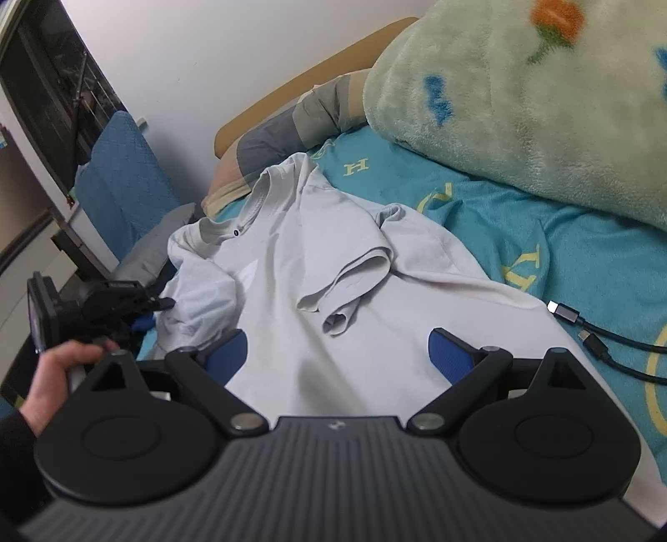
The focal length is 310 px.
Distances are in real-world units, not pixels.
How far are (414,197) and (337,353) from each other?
20.0cm

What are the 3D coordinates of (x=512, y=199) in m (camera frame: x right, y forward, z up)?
(0.159, 0.250, 0.055)

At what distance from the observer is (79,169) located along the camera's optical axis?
3.633 feet

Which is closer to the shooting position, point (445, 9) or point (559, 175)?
point (559, 175)

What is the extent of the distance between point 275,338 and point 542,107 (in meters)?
0.251

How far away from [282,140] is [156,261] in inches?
20.69

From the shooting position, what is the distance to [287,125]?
0.651 meters

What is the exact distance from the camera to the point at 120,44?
2.660 ft

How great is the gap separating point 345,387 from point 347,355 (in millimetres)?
24

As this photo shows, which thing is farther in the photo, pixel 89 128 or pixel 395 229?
pixel 89 128

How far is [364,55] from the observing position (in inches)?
31.74

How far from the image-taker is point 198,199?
124.2 cm

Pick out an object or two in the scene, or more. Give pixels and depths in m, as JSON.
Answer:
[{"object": "green fleece blanket", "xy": [541, 104], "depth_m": 0.161}, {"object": "light grey T-shirt", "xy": [317, 266], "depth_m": 0.264}]

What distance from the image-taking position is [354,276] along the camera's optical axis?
0.221 m

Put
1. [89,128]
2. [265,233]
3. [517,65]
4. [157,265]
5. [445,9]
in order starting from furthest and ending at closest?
[89,128]
[157,265]
[265,233]
[445,9]
[517,65]

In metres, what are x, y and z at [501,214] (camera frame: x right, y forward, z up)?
(0.143, 0.246, 0.039)

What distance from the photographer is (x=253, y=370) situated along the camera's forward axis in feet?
0.641

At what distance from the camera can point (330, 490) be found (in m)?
0.039
